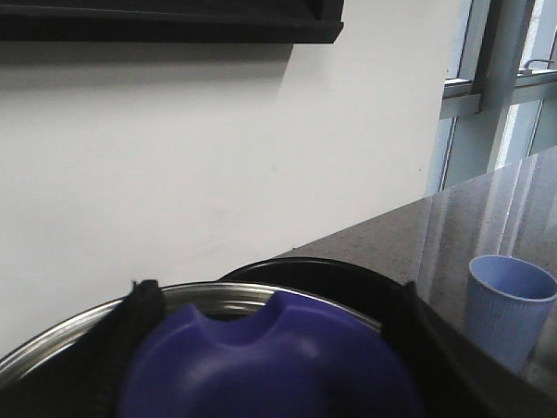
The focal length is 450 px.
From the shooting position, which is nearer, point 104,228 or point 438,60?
point 104,228

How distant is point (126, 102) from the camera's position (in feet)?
1.42

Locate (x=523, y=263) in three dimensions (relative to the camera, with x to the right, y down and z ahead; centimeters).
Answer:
(25.1, 5.5, 47.7)

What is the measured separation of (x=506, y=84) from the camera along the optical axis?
1.50 meters

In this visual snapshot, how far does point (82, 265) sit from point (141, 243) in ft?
0.20

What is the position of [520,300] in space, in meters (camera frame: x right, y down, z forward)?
(0.217, 0.081, 0.418)

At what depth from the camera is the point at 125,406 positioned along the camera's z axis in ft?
0.28

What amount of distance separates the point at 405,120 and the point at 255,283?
631 mm

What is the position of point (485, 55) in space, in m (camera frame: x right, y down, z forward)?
(0.682, -0.509, 1.497)

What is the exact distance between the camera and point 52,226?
43.0cm

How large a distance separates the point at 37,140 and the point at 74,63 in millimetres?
73

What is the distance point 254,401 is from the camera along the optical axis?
0.10m

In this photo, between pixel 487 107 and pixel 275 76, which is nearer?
pixel 275 76

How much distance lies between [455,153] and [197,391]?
171.5 cm

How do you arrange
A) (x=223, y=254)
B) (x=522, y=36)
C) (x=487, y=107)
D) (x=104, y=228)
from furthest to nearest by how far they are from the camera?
1. (x=487, y=107)
2. (x=522, y=36)
3. (x=223, y=254)
4. (x=104, y=228)

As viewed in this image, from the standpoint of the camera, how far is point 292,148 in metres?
0.60

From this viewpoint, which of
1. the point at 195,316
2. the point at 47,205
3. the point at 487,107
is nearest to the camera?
the point at 195,316

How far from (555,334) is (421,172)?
38.0cm

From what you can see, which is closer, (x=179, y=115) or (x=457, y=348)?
(x=457, y=348)

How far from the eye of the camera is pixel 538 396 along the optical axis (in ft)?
0.24

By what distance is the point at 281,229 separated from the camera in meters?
0.65

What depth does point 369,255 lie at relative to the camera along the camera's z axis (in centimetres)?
67.5

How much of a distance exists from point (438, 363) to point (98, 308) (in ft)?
0.40
